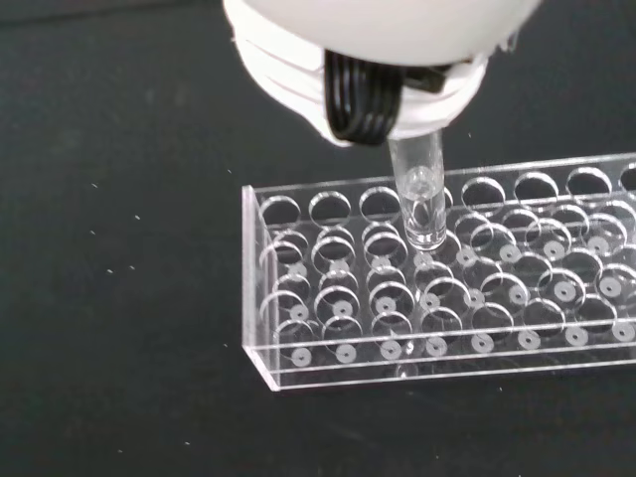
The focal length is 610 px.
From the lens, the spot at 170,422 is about 0.317 metres away.
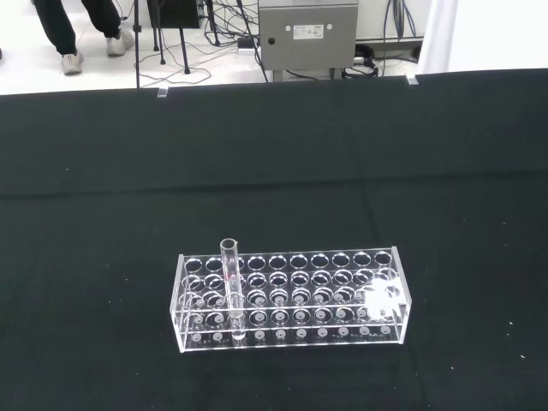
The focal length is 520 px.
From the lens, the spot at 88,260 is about 0.696 metres away.
